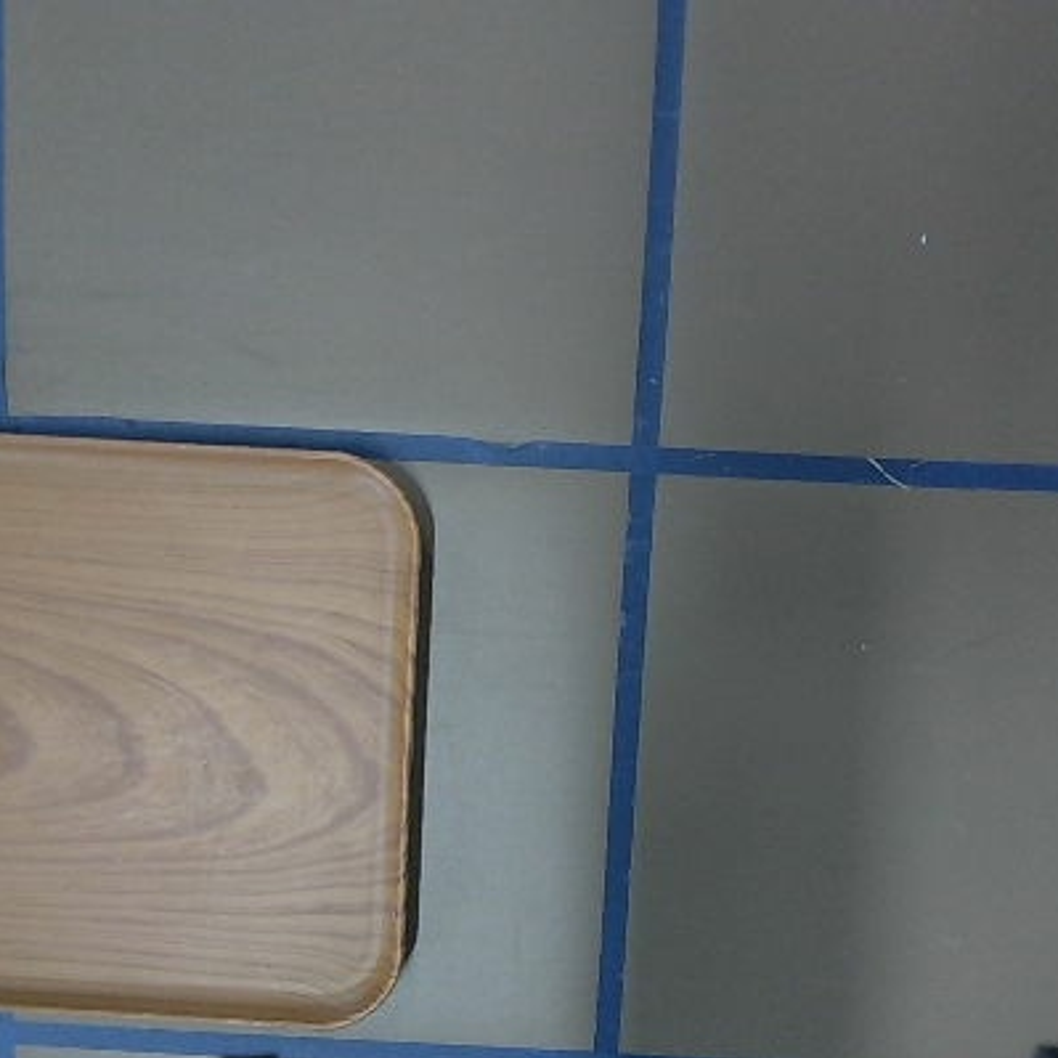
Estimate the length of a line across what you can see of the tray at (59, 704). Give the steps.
True span ~ 22.6 cm
Opposite edges: (35, 1005), (65, 441)
Span in the image = sqrt((65 - 35)**2 + (1005 - 441)**2) = 565 px
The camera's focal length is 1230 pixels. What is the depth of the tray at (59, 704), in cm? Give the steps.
Distance = focal length * true span / span in the image = 1230 * 22.6 / 565 = 49.2 cm
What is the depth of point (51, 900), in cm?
48.9
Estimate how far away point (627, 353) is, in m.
0.459
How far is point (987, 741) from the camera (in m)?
0.478
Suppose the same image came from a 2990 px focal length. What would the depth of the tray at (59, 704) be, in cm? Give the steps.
Distance = focal length * true span / span in the image = 2990 * 22.6 / 565 = 119.6 cm
